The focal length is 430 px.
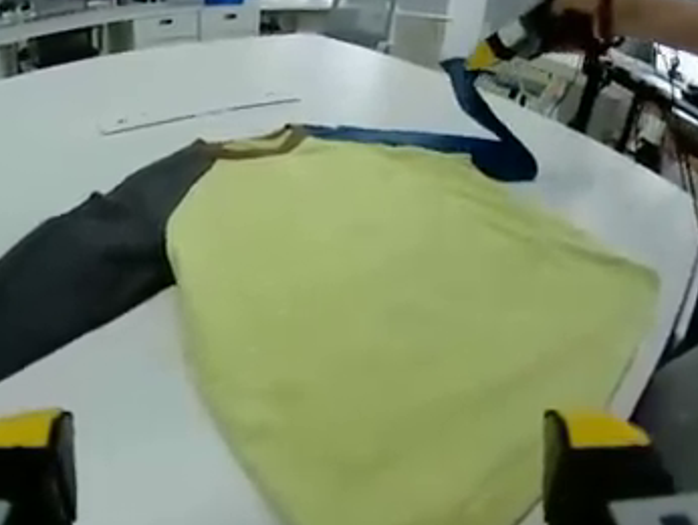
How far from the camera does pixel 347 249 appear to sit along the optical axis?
32.0cm

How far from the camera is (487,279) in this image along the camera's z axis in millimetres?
311

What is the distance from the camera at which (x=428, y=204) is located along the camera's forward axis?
1.275ft

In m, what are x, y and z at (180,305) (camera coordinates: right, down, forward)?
(-0.105, 0.028, 0.252)

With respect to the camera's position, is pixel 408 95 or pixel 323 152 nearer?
pixel 323 152

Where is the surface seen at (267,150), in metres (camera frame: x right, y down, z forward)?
(-0.086, -0.119, 0.437)

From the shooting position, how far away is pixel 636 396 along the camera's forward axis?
0.232m

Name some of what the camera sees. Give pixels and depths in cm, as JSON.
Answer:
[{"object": "yellow garment", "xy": [386, 309], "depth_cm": 27.5}]

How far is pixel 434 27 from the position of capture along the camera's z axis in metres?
3.704

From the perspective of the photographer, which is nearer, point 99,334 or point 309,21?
point 99,334

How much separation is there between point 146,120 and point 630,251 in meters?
0.608

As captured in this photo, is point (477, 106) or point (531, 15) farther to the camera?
point (477, 106)

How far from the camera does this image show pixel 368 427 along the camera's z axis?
0.204 meters

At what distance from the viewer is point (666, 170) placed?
1543 mm

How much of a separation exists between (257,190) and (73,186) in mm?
189

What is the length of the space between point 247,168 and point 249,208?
0.079 m

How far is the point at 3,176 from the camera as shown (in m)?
0.353

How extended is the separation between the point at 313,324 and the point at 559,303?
7.44 inches
